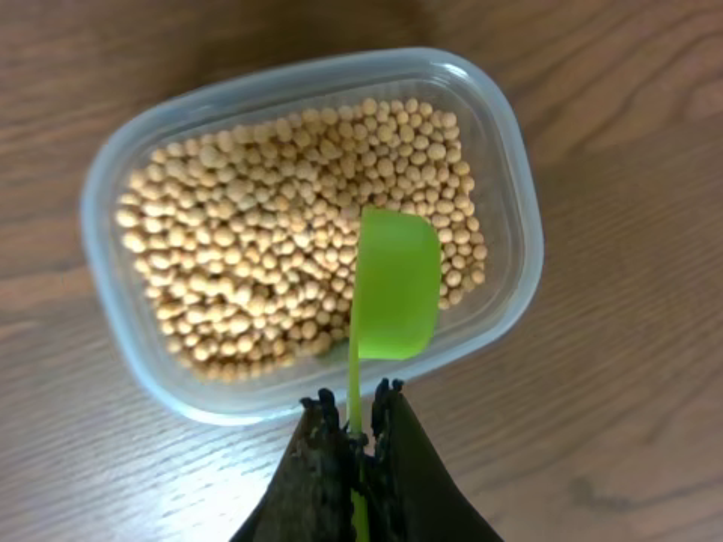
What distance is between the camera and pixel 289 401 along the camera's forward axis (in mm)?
177

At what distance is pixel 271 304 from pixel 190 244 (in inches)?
1.53

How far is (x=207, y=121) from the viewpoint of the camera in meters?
0.17

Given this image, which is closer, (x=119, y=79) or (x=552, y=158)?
(x=119, y=79)

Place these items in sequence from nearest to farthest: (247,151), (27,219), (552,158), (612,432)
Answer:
(247,151) < (27,219) < (552,158) < (612,432)

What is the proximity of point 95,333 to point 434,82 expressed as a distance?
188mm

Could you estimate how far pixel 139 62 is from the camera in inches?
8.74

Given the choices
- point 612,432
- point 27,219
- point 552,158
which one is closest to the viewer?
point 27,219

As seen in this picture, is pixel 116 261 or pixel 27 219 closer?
pixel 116 261

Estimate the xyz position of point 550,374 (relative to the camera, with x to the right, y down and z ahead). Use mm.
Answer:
(108, 59, 282)

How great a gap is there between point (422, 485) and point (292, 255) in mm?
141

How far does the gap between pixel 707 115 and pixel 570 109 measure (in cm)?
9.2

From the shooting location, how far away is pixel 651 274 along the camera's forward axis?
293 millimetres

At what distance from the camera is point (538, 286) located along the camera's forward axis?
10.92 inches

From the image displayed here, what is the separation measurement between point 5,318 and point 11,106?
3.78 inches

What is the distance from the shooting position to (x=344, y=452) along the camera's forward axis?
8.0 cm

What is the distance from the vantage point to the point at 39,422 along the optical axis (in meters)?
0.22

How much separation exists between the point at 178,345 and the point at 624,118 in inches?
10.54

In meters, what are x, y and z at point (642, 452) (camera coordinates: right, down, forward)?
(0.170, 0.110, 0.300)

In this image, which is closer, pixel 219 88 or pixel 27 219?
pixel 219 88

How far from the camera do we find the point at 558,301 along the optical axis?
11.04 inches

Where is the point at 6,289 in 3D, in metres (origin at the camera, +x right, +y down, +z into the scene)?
(-0.162, 0.009, 0.216)

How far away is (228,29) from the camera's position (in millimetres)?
230
